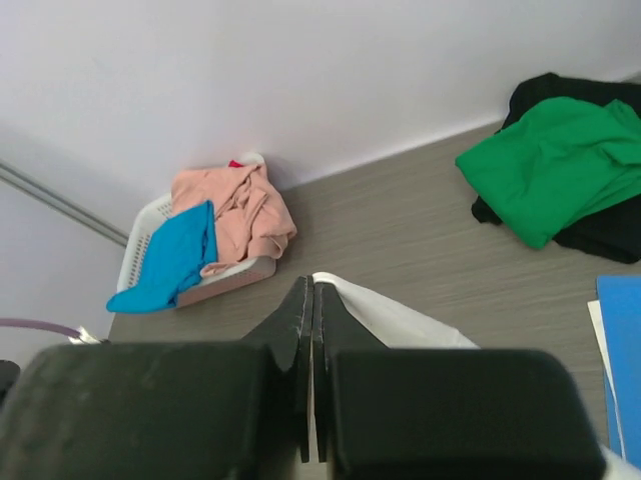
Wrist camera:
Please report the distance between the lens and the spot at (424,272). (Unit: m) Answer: 0.590
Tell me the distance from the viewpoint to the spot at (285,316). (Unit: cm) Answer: 10.3
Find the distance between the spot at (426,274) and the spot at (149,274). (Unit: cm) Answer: 51.8
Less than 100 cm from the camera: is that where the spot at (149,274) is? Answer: Yes
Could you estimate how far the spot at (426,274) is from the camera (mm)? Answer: 587
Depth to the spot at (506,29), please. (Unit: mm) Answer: 547
